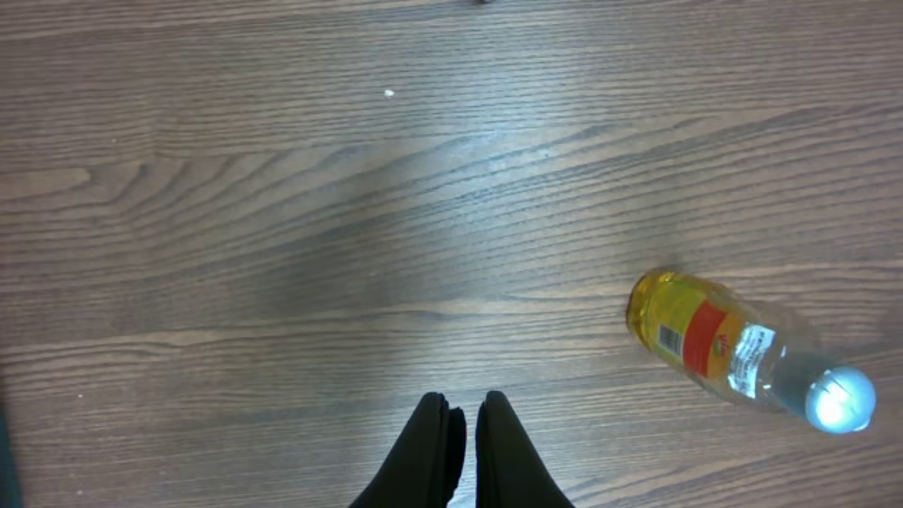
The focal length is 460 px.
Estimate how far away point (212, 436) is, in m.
0.352
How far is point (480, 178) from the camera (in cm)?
33.6
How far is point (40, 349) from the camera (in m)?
0.333
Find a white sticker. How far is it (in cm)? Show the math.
Location: (756, 339)
Opposite edges: (739, 391), (759, 326)
Apparent size = √((759 − 739)² + (391 − 326)²) = 68 px
Real size ≈ 3.5 cm
Distance from the camera = focal length × real size / apparent size = 460 × 3.5 / 68 = 23.7 cm
